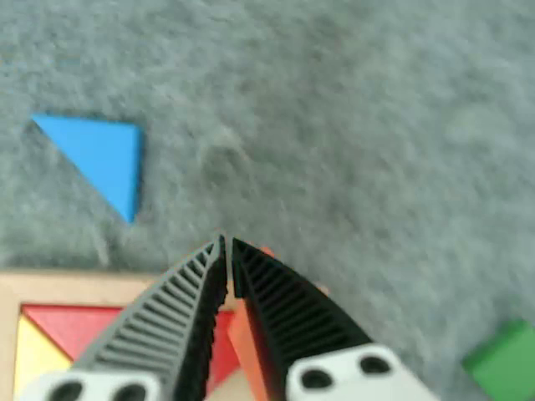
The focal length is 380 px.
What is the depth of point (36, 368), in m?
0.130
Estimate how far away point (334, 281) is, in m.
0.164
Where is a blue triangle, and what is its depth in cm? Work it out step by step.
Pixel: (101, 154)
Edge pixels: (80, 170), (131, 123)
Apparent size = √((131 − 80)² + (170 − 123)²) = 69 px
Actual size ≈ 2.4 cm
Depth = focal length × actual size ÷ apparent size = 380 × 2.4 ÷ 69 = 13.2 cm
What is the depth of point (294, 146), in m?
0.156
